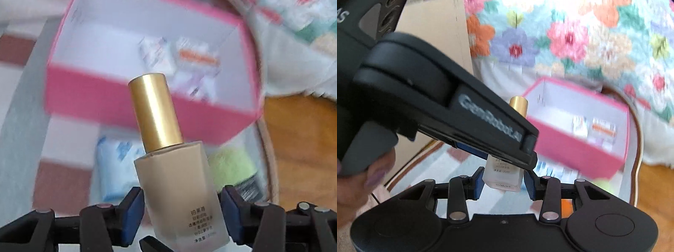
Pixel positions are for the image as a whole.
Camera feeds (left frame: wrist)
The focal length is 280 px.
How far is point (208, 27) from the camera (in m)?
0.47
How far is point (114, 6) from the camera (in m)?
0.43
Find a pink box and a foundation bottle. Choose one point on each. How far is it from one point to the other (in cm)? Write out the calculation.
Pink box: pixel (88, 96), depth ~ 32.0 cm
Foundation bottle: pixel (178, 192), depth ~ 13.9 cm
Gap across the image ~ 13.1 cm
Depth gap = 32.0 - 13.9 = 18.1 cm
Distance = sqrt(gap across the image**2 + depth gap**2) = sqrt(13.1**2 + 18.1**2) = 22.3 cm
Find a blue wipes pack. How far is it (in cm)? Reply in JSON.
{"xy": [114, 166], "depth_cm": 34.2}
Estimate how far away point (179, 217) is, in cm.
13.7
